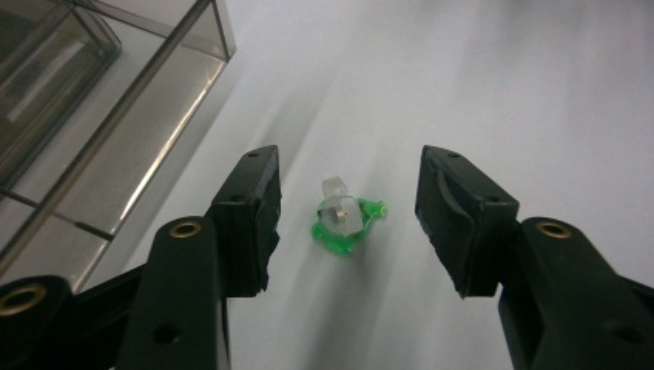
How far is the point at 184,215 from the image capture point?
0.437 feet

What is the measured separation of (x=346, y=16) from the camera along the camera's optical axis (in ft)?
0.578

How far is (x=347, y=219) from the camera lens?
121mm

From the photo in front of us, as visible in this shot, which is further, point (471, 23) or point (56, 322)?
point (471, 23)

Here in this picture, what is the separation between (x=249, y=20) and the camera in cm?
17.5

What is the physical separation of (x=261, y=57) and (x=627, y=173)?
0.172 meters

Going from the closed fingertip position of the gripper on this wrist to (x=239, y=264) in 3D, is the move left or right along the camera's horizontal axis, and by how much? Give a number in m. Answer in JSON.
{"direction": "left", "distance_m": 0.028}

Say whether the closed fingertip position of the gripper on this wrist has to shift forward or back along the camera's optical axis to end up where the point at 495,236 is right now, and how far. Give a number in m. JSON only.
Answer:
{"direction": "back", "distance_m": 0.048}

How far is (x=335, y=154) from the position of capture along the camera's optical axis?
0.473 feet

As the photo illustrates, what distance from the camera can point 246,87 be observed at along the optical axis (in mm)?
158

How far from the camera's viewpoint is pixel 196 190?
13.8 cm

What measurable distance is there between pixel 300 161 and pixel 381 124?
4.1cm

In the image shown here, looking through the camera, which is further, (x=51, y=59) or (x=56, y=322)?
(x=51, y=59)

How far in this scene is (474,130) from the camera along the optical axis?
0.490 ft

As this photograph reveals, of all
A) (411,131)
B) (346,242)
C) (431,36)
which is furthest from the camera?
(431,36)

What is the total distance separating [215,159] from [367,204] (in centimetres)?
6.7

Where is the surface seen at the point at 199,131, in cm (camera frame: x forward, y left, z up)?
(14.8, 5.7, 2.4)

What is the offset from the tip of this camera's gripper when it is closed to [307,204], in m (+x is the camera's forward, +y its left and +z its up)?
(0.024, 0.018, -0.006)

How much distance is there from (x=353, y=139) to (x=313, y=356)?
0.286 ft

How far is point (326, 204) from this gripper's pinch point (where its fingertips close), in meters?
0.016

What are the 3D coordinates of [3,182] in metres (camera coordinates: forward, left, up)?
(0.133, 0.129, 0.001)

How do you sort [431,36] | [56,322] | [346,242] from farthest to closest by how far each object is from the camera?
1. [431,36]
2. [346,242]
3. [56,322]

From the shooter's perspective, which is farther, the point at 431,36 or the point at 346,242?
the point at 431,36

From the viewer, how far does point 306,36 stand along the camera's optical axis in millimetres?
171

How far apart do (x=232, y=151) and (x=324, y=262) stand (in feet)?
0.203

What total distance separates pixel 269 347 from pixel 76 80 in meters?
0.141

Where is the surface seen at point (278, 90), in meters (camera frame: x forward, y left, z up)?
(0.158, 0.023, 0.045)
